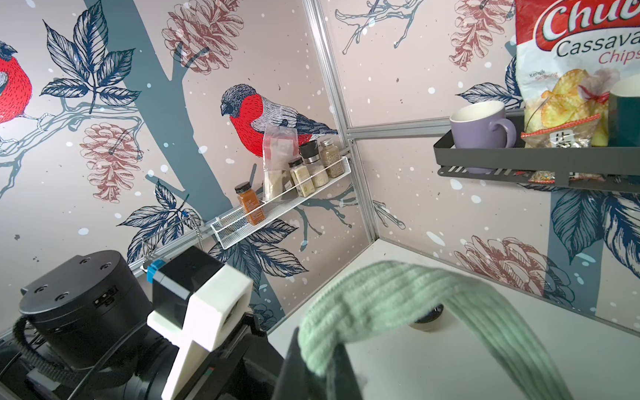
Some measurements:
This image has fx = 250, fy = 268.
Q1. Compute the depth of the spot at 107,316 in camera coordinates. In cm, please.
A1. approximately 17.1 cm

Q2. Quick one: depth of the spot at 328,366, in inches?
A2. approximately 2.9 in

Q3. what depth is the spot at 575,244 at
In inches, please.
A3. approximately 21.8 in

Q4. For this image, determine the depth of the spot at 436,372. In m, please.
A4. approximately 0.545 m

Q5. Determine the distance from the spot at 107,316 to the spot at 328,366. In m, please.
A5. approximately 0.181 m

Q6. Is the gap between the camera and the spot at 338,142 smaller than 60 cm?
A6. no

